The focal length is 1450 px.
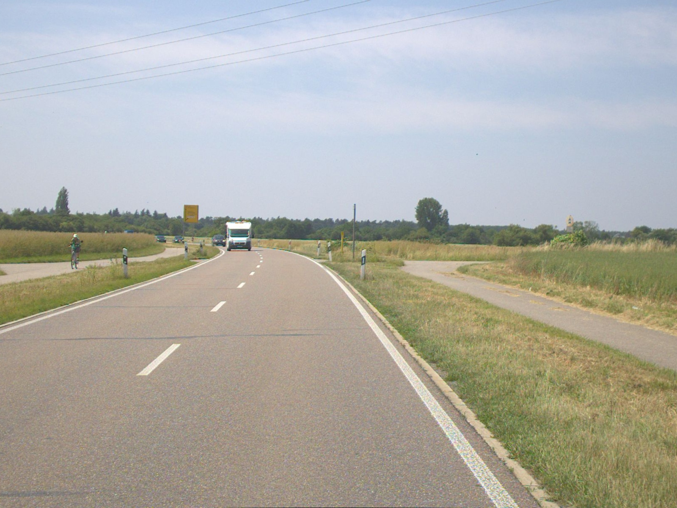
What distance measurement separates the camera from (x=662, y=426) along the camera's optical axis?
33.9 feet

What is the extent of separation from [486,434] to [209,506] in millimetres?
3563

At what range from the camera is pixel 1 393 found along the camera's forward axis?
13.5m

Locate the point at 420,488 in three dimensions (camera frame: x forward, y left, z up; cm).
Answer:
(857, -48, -137)

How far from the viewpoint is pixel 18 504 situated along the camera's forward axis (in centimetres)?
800

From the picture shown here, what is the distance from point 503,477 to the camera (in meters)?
8.98

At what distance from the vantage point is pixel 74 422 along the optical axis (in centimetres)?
1142

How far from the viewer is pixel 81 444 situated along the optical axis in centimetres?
1025

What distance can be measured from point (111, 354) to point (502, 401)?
249 inches

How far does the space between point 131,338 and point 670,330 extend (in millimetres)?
11208

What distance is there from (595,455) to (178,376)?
21.8 feet

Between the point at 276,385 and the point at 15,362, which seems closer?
the point at 276,385

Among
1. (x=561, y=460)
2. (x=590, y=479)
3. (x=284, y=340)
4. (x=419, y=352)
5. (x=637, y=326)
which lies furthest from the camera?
(x=637, y=326)

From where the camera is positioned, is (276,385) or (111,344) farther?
(111,344)

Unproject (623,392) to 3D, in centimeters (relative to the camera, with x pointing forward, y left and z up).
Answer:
(1324, -259, -125)

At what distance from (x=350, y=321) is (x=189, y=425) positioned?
1264cm

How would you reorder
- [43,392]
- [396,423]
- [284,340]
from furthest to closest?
[284,340] > [43,392] > [396,423]

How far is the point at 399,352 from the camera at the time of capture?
59.3 feet

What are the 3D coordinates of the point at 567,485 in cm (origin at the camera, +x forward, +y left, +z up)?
(859, -136, -136)

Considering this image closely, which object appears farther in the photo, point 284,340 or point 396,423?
point 284,340

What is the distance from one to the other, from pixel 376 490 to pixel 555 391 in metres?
4.85

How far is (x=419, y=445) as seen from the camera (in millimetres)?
10261

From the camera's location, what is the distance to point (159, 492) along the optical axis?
836cm
